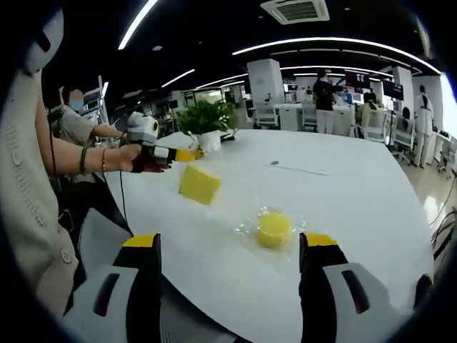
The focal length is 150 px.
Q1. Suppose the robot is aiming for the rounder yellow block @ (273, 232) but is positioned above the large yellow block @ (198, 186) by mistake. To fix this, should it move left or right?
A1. right

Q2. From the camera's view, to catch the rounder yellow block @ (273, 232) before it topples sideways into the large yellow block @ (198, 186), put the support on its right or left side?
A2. left

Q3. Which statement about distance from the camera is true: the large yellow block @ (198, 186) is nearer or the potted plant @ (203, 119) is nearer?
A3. the large yellow block is nearer

